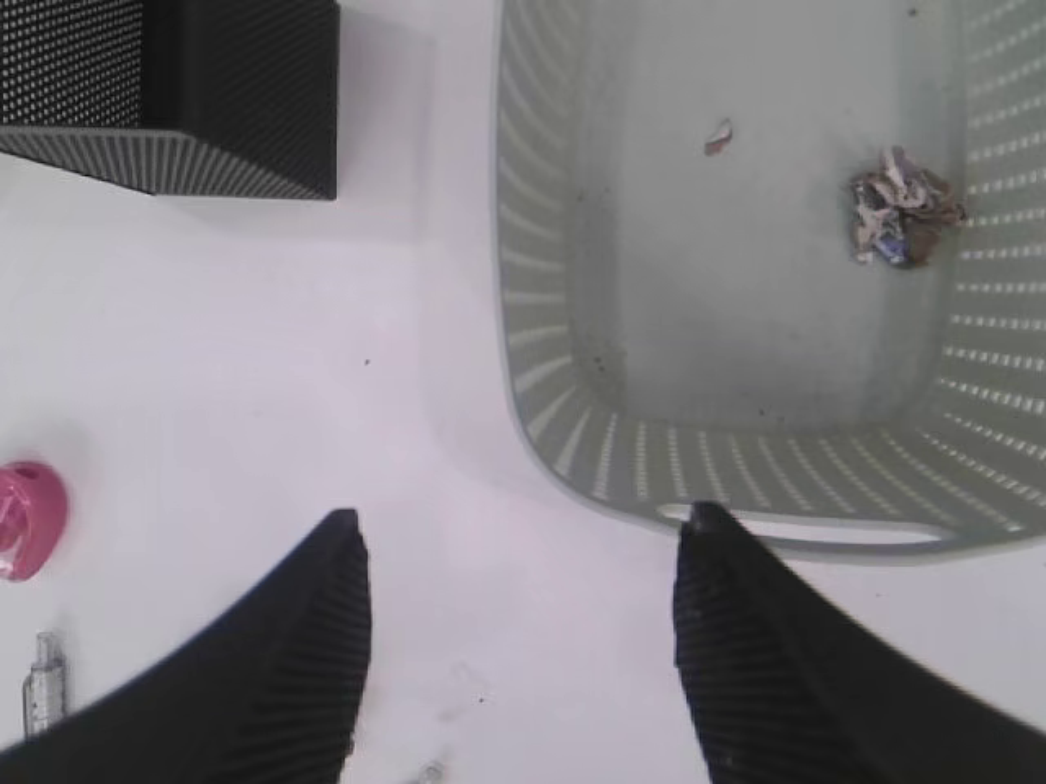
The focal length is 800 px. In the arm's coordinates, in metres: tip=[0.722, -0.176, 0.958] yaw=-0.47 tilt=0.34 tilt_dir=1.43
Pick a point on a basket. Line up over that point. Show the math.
Basket: pixel (540, 409)
Spot straight below the gripper: (549, 421)
Offset right in the picture ≈ -0.003 m
Offset up in the picture ≈ 0.002 m
Picture right, in the arm's axes = (cos(yaw), sin(yaw)) = (cos(-0.47), sin(-0.47)) = (0.892, -0.453)
Picture up, in the arm's axes = (-sin(yaw), cos(yaw)) = (0.453, 0.892)
Move = offset right * picture right + offset up * picture up = -0.003 * (0.892, -0.453) + 0.002 * (0.453, 0.892) = (-0.002, 0.003) m
Target = tip + move = (0.722, -0.176) + (-0.002, 0.003) = (0.720, -0.173) m
Length of the move = sqrt((-0.002)^2 + 0.003^2) = 0.004 m
Lined up before the move (within 0.02 m)? 0.004 < 0.02, so yes
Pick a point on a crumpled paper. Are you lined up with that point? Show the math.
Crumpled paper: pixel (896, 211)
Spot straight below the gripper: (549, 421)
Offset right in the picture ≈ 0.105 m
Offset up in the picture ≈ 0.058 m
Picture right, in the arm's axes = (cos(yaw), sin(yaw)) = (cos(-0.47), sin(-0.47)) = (0.892, -0.453)
Picture up, in the arm's axes = (-sin(yaw), cos(yaw)) = (0.453, 0.892)
Move = offset right * picture right + offset up * picture up = 0.105 * (0.892, -0.453) + 0.058 * (0.453, 0.892) = (0.120, 0.004) m
Target = tip + move = (0.722, -0.176) + (0.120, 0.004) = (0.842, -0.172) m
Length of the move = sqrt(0.120^2 + 0.004^2) = 0.120 m
Lined up (within 0.02 m)? 0.120 >= 0.02, so no
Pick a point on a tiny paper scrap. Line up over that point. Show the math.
Tiny paper scrap: pixel (719, 138)
Spot straight below the gripper: (549, 421)
Offset right in the picture ≈ 0.054 m
Offset up in the picture ≈ 0.084 m
Picture right, in the arm's axes = (cos(yaw), sin(yaw)) = (cos(-0.47), sin(-0.47)) = (0.892, -0.453)
Picture up, in the arm's axes = (-sin(yaw), cos(yaw)) = (0.453, 0.892)
Move = offset right * picture right + offset up * picture up = 0.054 * (0.892, -0.453) + 0.084 * (0.453, 0.892) = (0.086, 0.050) m
Target = tip + move = (0.722, -0.176) + (0.086, 0.050) = (0.808, -0.126) m
Length of the move = sqrt(0.086^2 + 0.050^2) = 0.099 m
Lined up before the move (within 0.02 m)? 0.099 >= 0.02, so no
